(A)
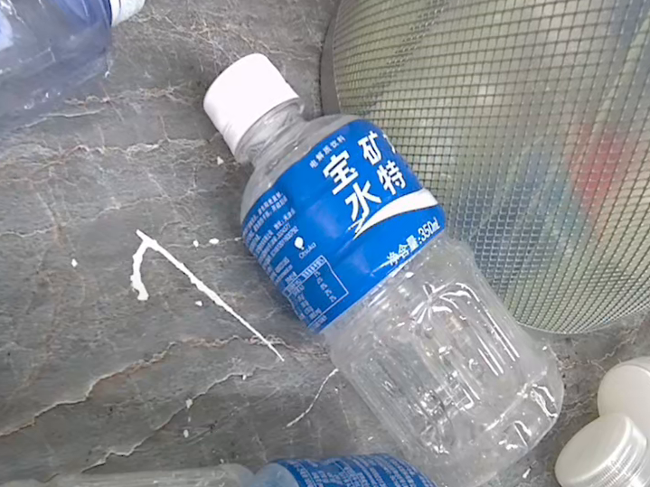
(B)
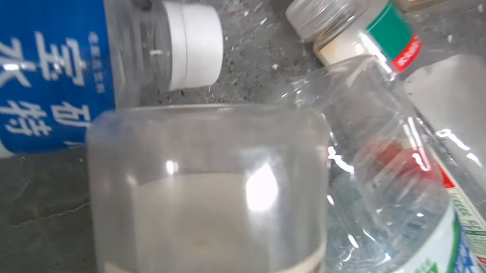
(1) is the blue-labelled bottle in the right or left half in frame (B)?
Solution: left
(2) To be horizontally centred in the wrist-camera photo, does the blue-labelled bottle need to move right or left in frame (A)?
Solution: left
